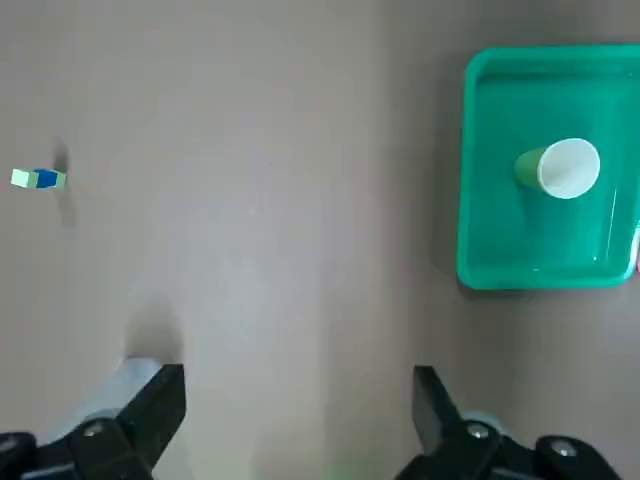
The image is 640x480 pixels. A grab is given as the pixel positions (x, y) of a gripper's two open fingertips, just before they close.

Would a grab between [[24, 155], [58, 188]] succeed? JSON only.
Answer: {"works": true}

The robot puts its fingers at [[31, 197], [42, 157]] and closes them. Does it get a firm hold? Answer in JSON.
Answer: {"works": true}

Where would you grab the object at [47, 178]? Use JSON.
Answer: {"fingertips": [[34, 161], [40, 195]]}

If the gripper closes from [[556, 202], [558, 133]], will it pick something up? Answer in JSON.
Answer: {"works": true}

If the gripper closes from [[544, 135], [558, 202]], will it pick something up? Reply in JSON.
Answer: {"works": true}

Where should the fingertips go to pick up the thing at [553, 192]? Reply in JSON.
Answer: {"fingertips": [[550, 204], [559, 132]]}

